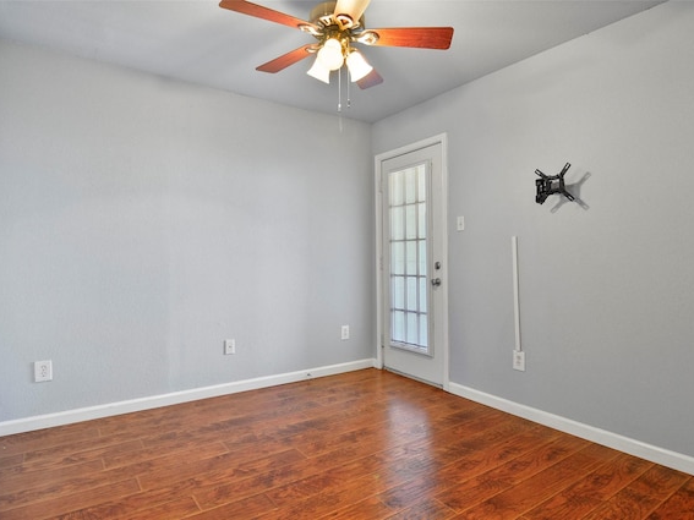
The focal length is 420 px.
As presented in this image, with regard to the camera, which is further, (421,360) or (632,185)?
(421,360)

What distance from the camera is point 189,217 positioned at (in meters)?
3.21

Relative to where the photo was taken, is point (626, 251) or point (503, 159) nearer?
point (626, 251)

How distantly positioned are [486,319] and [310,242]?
166cm

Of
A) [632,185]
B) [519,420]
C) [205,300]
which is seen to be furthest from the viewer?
[205,300]

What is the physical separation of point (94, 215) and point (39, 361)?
982mm

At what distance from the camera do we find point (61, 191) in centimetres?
276

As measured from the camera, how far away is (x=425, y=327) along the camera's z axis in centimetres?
356

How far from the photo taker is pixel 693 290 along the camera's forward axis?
2.06 metres

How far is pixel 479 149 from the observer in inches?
123

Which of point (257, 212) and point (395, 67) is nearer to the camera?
point (395, 67)

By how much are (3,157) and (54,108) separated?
0.43 m

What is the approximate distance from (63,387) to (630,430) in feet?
11.3

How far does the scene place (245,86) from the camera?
3.27 metres

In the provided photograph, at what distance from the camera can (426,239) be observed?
3.54 metres

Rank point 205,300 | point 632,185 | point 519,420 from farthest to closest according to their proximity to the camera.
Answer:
point 205,300
point 519,420
point 632,185

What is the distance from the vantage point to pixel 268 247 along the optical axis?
3578 mm

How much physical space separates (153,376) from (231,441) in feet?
3.07

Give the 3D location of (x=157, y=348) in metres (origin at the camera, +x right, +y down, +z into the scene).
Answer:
(-1.37, 0.64, 3.06)

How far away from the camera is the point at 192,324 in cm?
321

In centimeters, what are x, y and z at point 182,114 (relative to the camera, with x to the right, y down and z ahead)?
(-124, -110, 319)

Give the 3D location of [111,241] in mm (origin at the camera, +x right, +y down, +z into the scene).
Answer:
(-1611, -126, 2910)

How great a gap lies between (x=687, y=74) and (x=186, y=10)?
2.61 metres
